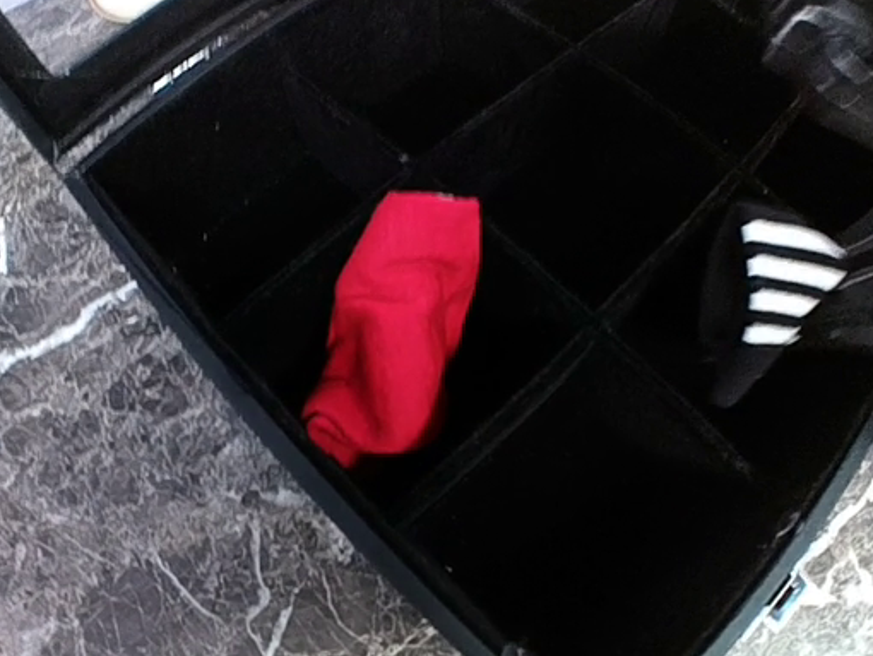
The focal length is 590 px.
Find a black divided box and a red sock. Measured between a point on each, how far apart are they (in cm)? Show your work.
Black divided box: at (599, 519), depth ≈ 19.1 cm
Red sock: at (406, 283), depth ≈ 17.1 cm
Difference across the image ≈ 10.1 cm
Depth difference = 19.1 - 17.1 = 2.0 cm
Straight-line distance = √(difference across the image² + depth difference²) = √(10.1² + 2.0²) = 10.3 cm
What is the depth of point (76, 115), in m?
0.165
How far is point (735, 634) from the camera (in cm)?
11.8
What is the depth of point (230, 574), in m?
0.202
